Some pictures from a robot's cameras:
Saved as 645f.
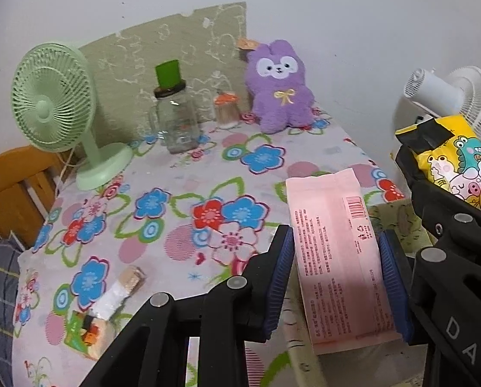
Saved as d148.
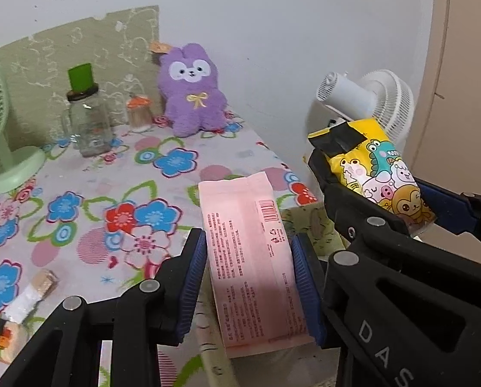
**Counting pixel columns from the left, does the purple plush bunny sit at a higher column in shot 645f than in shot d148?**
yes

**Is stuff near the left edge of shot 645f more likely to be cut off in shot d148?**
yes

